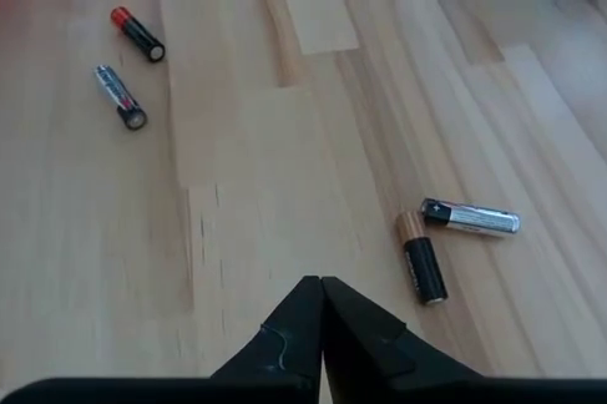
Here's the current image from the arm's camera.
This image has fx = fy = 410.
Horizontally, the red-ended battery seen at (124,20) falls on this side of the gripper in the photo: left
Considering only the image's vertical axis, the way the black-and-silver battery seen at (465,217) lies from the red-ended battery seen at (124,20) is down.
Horizontal side of the fingertips where the copper-banded battery seen at (418,248) appears: right
Horizontal side of the fingertips where the black-and-silver battery seen at (465,217) appears: right
Considering only the image's vertical axis, the way the copper-banded battery seen at (418,248) lies from the red-ended battery seen at (124,20) is down.
